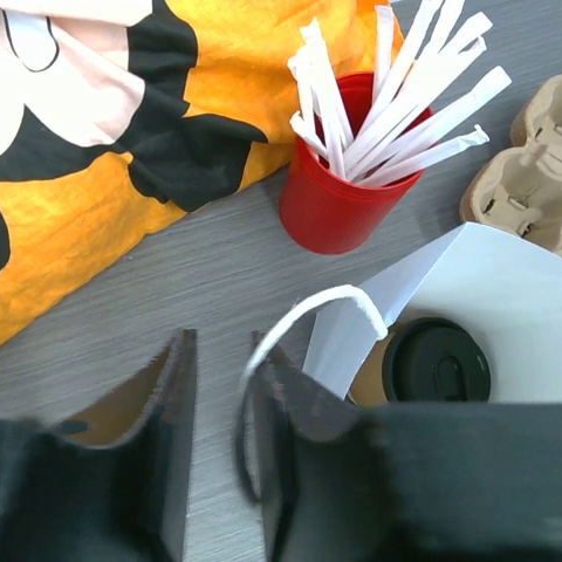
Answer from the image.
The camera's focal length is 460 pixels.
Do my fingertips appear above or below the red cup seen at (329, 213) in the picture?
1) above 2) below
2) below
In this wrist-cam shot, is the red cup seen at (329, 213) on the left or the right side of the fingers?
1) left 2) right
2) right
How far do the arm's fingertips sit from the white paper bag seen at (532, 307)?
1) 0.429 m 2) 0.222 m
2) 0.222 m
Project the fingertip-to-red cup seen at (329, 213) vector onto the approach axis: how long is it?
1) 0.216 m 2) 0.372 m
1) 0.216 m
